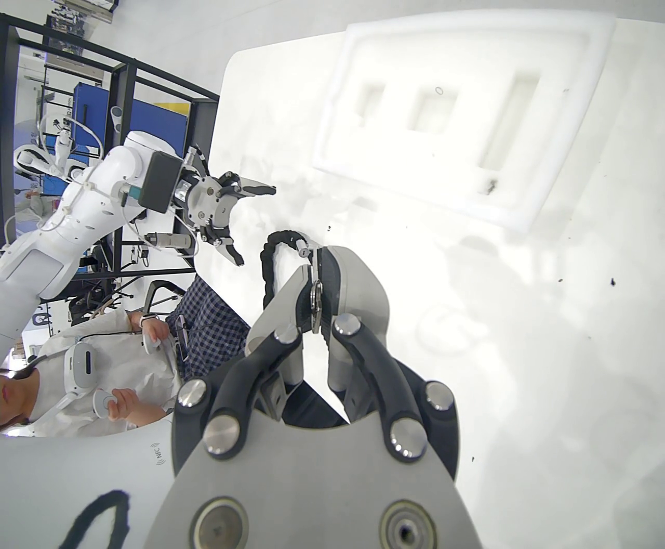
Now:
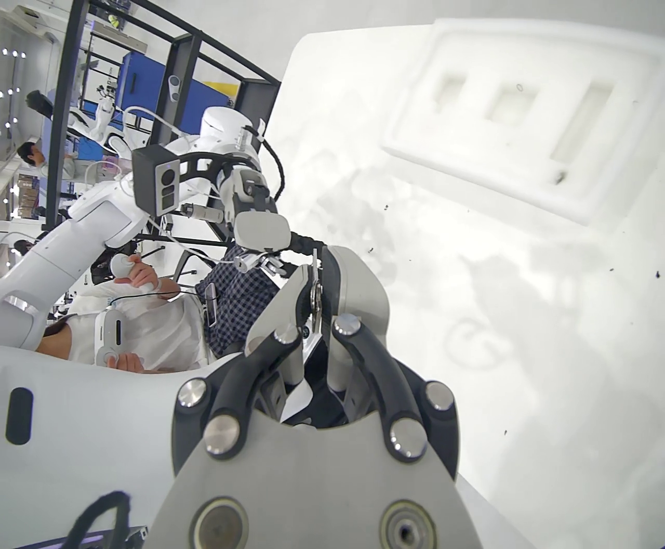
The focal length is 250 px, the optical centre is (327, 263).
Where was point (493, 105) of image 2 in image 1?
[415, 112]
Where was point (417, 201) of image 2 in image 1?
[357, 220]
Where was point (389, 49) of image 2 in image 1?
[312, 61]
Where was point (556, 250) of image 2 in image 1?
[498, 264]
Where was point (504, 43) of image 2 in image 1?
[419, 42]
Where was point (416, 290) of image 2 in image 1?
hidden
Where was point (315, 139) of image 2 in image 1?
[254, 160]
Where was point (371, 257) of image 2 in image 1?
hidden
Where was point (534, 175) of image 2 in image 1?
[463, 186]
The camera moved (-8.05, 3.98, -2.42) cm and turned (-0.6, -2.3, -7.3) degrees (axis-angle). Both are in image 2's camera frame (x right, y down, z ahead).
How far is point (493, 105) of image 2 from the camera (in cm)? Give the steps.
Match in image 1: (415, 112)
Lens distortion: too large to triangulate
Estimated depth ≈ 31.8 cm
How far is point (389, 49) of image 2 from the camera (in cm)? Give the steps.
Match in image 1: (312, 61)
Lens distortion: too large to triangulate
Estimated depth ≈ 44.5 cm
